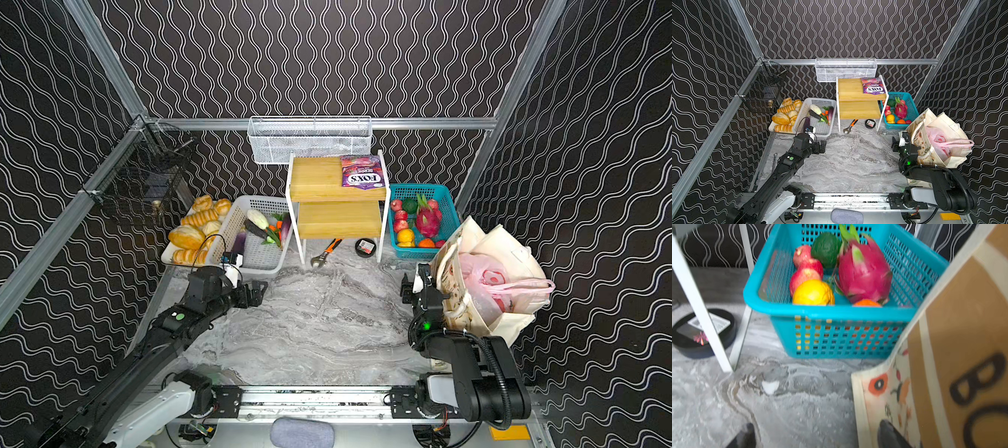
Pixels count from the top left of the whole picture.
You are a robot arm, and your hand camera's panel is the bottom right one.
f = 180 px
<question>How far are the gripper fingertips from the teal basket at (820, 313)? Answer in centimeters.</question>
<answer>Measured at the fingertips, my distance to the teal basket at (820, 313) is 9.0 cm.</answer>
